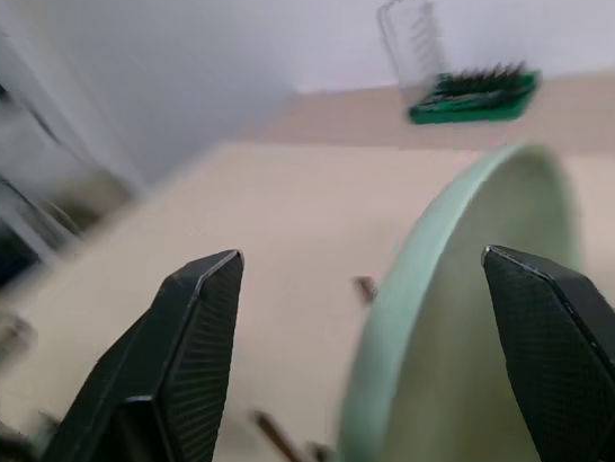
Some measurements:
Q: what depth is the spot at (366, 428) at
Reply in plain English.
A: 9.4 centimeters or so.
Q: the depth at the spot at (584, 341)? Reply in plain English.
A: 6.3 centimeters.
Q: Please report the distance between the lens and the spot at (598, 321). Reply in plain English.
A: Its depth is about 6.5 centimeters.
Q: what is distance of the spot at (159, 336) to the camera
Reply in plain English.
A: Its depth is about 6.6 centimeters.
Q: closer to camera: the spot at (566, 318) or the spot at (364, 434)? Reply in plain English.
A: The spot at (566, 318) is closer.
